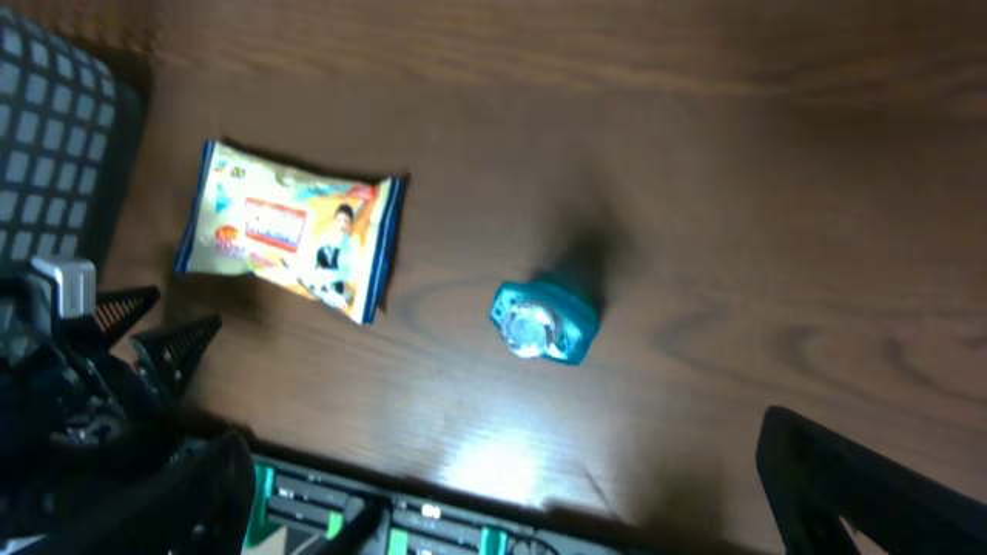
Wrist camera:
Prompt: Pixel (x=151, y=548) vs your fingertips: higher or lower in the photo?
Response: Lower

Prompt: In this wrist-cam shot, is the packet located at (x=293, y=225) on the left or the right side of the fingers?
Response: Left

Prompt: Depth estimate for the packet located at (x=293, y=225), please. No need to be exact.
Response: 46cm

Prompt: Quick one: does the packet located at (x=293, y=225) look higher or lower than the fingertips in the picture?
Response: Higher

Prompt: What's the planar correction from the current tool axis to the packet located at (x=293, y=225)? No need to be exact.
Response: 18cm left; 8cm down

